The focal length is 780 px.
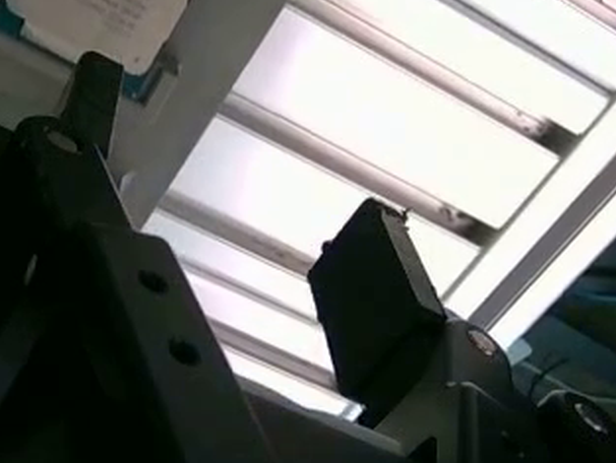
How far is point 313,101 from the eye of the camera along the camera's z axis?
0.24 m

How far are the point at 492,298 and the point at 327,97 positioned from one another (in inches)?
3.97

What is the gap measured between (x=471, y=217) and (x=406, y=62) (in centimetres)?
6.2

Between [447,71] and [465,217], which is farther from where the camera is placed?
[465,217]

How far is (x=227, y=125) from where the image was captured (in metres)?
0.24

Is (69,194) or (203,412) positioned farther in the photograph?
(69,194)

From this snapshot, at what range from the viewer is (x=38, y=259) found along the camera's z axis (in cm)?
9.4

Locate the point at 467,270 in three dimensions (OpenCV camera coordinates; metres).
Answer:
(0.054, 0.013, 0.284)

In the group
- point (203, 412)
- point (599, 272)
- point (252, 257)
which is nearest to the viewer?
point (203, 412)

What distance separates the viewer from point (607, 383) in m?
1.46

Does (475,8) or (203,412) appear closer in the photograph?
(203,412)

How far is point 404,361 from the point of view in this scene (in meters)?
0.13

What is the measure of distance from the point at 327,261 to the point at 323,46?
0.10m

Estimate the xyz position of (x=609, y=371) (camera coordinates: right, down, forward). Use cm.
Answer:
(51.1, 23.9, 144.3)

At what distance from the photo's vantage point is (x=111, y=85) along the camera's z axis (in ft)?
0.44

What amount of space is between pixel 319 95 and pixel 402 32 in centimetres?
3.0

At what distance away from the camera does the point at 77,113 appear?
124mm

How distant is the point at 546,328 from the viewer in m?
1.37

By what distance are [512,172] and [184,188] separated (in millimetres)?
107

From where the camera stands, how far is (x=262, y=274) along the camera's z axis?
276 mm

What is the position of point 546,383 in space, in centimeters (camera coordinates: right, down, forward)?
(41.3, 26.6, 146.5)

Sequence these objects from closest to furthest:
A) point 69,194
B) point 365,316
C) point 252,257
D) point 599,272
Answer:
point 69,194 → point 365,316 → point 252,257 → point 599,272

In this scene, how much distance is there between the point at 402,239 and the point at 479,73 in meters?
0.12
